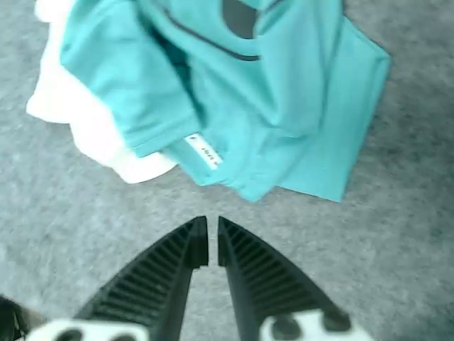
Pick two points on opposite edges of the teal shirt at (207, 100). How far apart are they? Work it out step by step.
Physical size ≈ 27.6 cm
Edge pixels: (29, 100), (377, 100)
Size in pixels = 377 - 29 = 348 px
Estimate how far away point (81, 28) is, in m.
0.20
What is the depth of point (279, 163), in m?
0.24
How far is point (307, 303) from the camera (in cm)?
8.4
